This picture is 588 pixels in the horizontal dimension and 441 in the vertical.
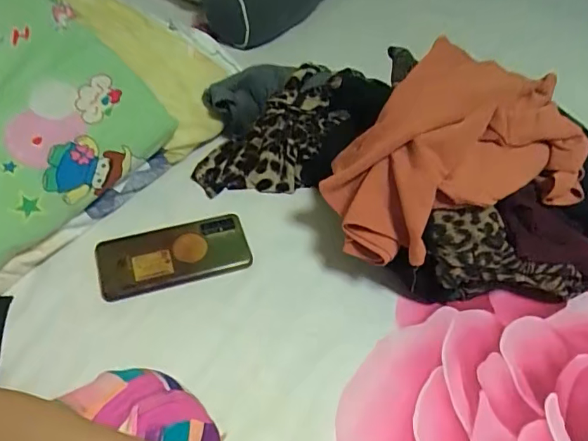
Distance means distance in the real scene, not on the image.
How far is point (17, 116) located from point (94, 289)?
0.620 feet

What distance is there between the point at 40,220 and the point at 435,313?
415 millimetres

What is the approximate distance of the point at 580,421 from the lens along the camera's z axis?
1.532ft

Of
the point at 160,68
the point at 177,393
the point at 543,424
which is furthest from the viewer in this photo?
the point at 160,68

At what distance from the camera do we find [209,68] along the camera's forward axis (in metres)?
0.614

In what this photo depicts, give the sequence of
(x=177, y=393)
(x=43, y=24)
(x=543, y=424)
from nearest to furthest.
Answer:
(x=177, y=393) < (x=543, y=424) < (x=43, y=24)

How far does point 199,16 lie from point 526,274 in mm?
637

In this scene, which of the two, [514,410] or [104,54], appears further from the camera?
[104,54]

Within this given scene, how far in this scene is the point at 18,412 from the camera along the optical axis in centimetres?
29.8

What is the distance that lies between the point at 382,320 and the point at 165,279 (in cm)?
23.3

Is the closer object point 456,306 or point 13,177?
point 13,177

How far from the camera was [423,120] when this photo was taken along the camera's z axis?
48.6 centimetres

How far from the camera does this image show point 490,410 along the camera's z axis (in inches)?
18.27

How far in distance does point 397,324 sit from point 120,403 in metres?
0.284

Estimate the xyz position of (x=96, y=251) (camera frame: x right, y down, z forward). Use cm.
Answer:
(-21.3, 3.4, 53.1)

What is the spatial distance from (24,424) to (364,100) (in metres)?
0.498

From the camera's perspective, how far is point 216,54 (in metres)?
0.682

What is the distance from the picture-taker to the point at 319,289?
530 mm

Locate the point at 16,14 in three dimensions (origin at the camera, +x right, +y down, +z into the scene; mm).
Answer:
(-303, -225, 540)

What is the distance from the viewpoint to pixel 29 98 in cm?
50.8

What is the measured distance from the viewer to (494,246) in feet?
1.576

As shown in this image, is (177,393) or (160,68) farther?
(160,68)

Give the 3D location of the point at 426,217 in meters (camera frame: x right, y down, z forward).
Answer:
(0.124, -0.003, 0.462)
